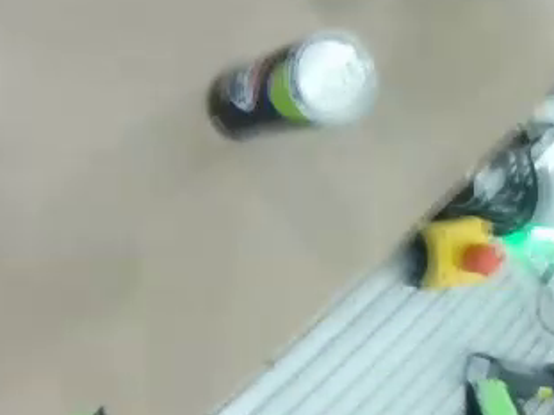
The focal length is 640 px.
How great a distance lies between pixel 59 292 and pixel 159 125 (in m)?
0.140

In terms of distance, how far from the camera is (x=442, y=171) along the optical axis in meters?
0.586

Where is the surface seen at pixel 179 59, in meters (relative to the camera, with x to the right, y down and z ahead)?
(-0.072, -0.110, 0.465)

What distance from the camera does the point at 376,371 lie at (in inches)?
28.62

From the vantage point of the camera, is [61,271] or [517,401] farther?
[517,401]

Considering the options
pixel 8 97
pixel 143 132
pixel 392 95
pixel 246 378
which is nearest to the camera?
pixel 8 97

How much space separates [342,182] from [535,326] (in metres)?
0.487

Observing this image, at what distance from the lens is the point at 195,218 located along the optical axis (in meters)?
0.475

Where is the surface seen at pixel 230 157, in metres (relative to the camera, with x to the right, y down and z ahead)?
(-0.035, -0.038, 0.487)

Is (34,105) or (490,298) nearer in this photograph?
(34,105)

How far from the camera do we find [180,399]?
472 mm

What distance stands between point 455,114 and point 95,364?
0.390 meters

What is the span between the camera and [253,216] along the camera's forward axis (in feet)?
1.631

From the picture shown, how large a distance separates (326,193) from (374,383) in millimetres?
305

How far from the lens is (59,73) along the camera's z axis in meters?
0.425

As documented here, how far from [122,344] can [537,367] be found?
2.105ft

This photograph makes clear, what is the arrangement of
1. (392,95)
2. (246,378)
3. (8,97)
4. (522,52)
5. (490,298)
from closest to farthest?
(8,97) → (246,378) → (392,95) → (522,52) → (490,298)

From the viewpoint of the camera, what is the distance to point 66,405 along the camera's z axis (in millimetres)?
429

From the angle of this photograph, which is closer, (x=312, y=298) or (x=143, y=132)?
(x=143, y=132)

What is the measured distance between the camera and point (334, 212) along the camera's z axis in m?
0.532

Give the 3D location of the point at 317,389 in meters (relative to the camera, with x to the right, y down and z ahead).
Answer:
(0.045, 0.200, 0.689)

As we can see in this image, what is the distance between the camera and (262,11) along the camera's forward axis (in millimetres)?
494

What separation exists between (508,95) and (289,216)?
282 millimetres
